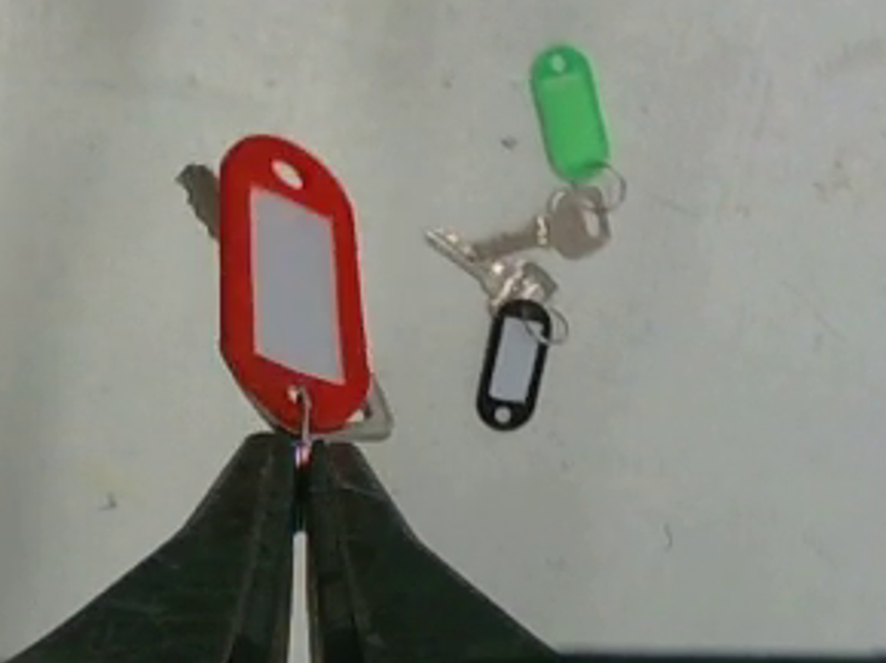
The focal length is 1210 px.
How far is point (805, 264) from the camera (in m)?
0.454
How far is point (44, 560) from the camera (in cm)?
42.2
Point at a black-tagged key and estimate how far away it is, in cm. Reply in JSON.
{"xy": [514, 365], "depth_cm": 43.8}
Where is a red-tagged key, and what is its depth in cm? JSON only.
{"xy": [291, 294], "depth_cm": 15.9}
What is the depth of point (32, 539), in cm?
42.0
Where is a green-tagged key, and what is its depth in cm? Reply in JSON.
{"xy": [569, 114], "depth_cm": 43.1}
